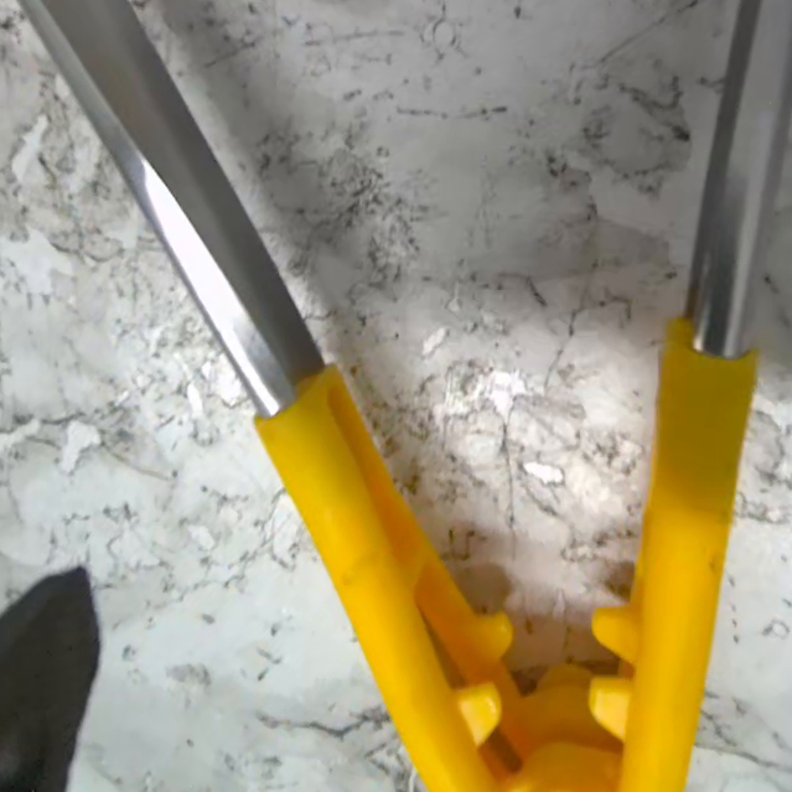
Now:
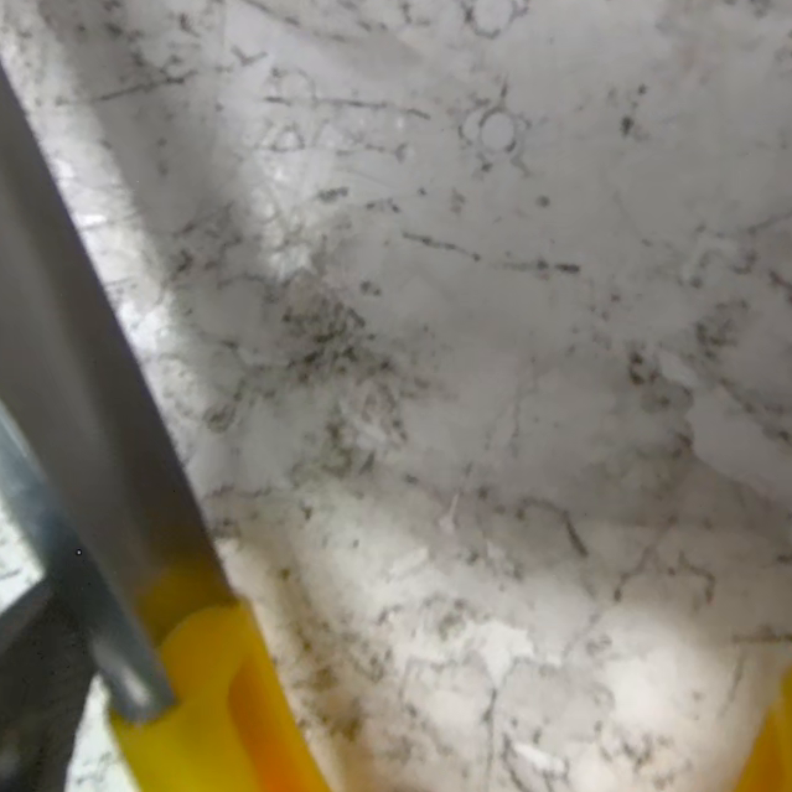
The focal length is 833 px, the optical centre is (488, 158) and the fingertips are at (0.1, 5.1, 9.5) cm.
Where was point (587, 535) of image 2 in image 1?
[544, 291]
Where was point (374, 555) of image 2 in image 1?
[410, 342]
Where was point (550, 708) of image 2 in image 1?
[543, 429]
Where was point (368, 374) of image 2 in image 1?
[389, 211]
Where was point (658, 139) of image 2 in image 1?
[537, 17]
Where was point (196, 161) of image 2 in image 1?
[266, 93]
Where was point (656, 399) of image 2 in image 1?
[568, 183]
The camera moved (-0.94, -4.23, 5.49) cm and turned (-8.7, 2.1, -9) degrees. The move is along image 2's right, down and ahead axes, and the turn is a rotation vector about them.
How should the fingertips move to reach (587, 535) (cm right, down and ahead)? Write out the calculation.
Match in image 1: (544, 291)
Lens distortion: small
With the camera's turn undone = (544, 291) rotated by (8.7, -2.1, 9) degrees = (502, 168)
Parallax in y = 168 − 535 = -367 px
Pixels from centre = 168 − 158 = 10 px
Depth = (focal length × move down − pixels from centre × move ahead) / parallax = (833 × (-4.23) − 10 × 5.49) / (-367) = (-3523.59 − 54.9) / (-367) = -3578.49 / (-367) = 9.8 cm
Right of the camera ≈ 1.2 cm
Down from the camera ≈ 4.1 cm
Offset = (right, down, depth) − fingertips = (1.2, 4.1, 9.8) − (0.1, 5.1, 9.5) = (1.1, -1.0, 0.3) cm
Between the fingers? maybe
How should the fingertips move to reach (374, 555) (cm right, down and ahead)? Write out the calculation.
Match in image 1: (410, 342)
Lens distortion: small
With the camera's turn undone = (410, 342) rotated by (8.7, -2.1, 9) degrees = (363, 197)
Parallax in y = 197 − 555 = -358 px
Pixels from centre = 197 − 158 = 39 px
Depth = (focal length × move down − pixels from centre × move ahead) / parallax = (833 × (-4.23) − 39 × 5.49) / (-358) = (-3523.59 − 214.11) / (-358) = -3737.7 / (-358) = 10.4 cm
Right of the camera ≈ -1.4 cm
Down from the camera ≈ 4.6 cm
Offset = (right, down, depth) − fingertips = (-1.4, 4.6, 10.4) − (0.1, 5.1, 9.5) = (-1.5, -0.5, 0.9) cm
Between the fingers? maybe
